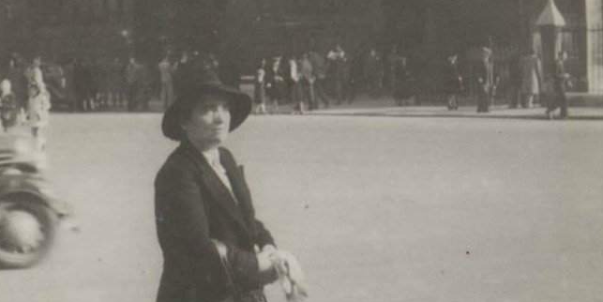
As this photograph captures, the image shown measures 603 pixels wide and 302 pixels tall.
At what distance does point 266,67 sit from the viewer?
141 ft

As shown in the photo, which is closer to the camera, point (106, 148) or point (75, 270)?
point (75, 270)

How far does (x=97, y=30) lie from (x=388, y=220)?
47.2 m

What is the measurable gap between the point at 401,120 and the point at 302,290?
2988 centimetres

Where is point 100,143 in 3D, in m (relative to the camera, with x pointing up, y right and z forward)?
(0.12, -3.55, 27.95)

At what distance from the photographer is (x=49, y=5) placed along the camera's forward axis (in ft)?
204

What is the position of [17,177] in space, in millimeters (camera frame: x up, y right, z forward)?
(-198, -2110, 11739)

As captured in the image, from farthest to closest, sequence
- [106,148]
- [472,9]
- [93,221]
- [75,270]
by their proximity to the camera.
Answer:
[472,9], [106,148], [93,221], [75,270]

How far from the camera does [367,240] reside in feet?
42.1

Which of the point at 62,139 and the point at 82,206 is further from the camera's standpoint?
the point at 62,139

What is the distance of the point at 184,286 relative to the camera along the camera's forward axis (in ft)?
16.3

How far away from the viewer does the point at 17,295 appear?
408 inches

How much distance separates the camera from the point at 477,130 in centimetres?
2904

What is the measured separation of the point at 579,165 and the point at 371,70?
30.4 m

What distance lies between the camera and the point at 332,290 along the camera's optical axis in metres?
10.2

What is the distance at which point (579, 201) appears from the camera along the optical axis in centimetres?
1536

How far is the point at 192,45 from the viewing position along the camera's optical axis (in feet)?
184

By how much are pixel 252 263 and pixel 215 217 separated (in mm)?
201

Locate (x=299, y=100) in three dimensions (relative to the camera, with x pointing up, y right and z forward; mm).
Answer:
(1281, -48, 40382)

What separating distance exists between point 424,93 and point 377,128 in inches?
540

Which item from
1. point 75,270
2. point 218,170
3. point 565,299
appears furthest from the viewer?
point 75,270

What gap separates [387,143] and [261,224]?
2086cm

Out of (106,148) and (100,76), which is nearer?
(106,148)
